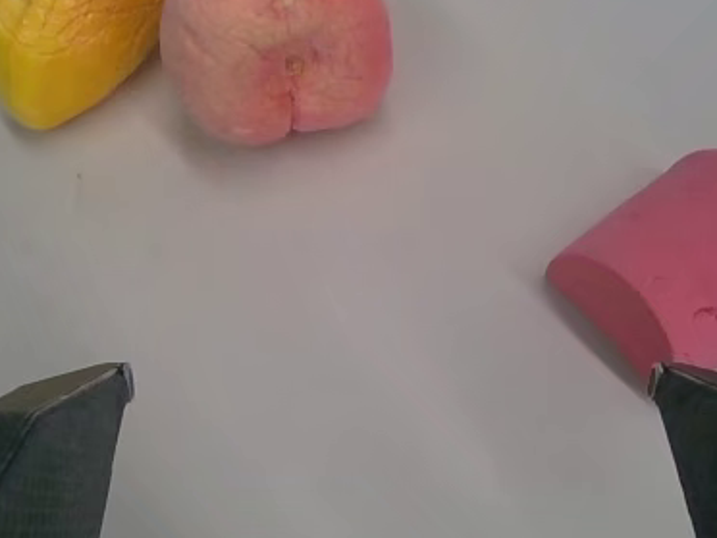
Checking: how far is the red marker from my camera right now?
I can't answer that: there isn't a red marker in the photo.

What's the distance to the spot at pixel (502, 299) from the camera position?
About 217 mm

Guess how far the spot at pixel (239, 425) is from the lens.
About 206 mm

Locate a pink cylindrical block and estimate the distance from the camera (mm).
(692, 255), 180 mm

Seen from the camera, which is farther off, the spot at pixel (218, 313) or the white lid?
This image doesn't seem to have a white lid in it.

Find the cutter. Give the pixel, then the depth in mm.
I'd need a view that shows the cutter, and this one doesn't.

